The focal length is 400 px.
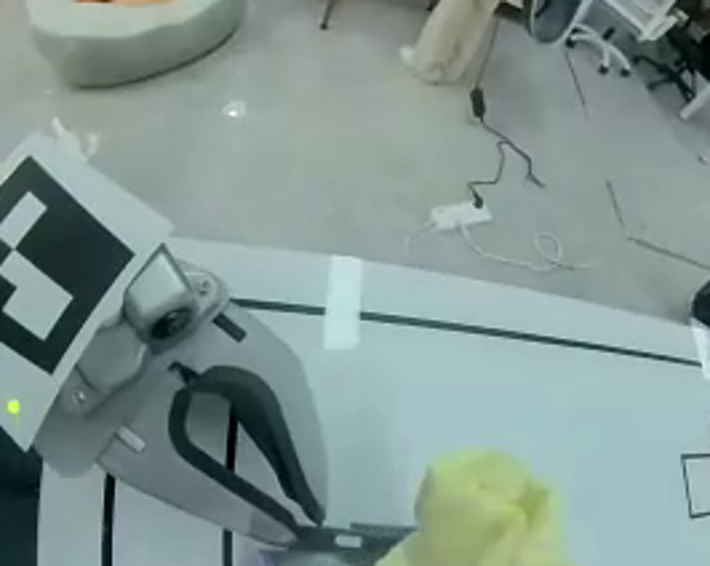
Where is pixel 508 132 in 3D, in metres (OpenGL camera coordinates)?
(0.700, 0.771, -1.916)

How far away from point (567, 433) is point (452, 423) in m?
0.11

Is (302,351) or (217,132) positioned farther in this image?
(217,132)

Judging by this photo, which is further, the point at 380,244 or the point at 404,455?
the point at 380,244

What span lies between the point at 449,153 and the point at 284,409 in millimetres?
1730

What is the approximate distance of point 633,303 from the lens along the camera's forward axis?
146.7 centimetres

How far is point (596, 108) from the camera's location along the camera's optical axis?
225.5 centimetres

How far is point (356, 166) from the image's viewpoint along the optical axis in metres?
1.63

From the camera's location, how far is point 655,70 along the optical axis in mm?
2852

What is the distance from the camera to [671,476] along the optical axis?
27.0 centimetres

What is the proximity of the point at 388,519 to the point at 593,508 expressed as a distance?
17.6cm

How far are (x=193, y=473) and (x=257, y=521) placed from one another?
0.120ft

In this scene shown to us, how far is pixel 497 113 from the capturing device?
198.1 centimetres

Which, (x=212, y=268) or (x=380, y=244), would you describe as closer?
(x=212, y=268)

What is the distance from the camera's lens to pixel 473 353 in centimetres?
31.5

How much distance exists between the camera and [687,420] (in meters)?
0.30

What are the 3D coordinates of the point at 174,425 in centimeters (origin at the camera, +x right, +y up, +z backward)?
(-8.3, -5.8, -17.7)

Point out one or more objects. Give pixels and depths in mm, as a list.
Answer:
- yellow cloth (476, 524): 87 mm
